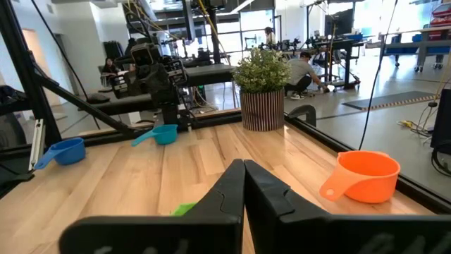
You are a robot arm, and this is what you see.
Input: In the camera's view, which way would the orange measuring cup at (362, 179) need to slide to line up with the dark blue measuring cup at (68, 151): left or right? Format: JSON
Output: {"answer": "left"}
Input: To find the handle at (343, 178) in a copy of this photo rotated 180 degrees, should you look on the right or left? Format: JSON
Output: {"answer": "left"}
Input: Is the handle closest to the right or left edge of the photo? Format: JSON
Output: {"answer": "right"}
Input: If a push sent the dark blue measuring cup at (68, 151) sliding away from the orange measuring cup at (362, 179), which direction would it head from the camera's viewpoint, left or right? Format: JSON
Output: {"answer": "left"}
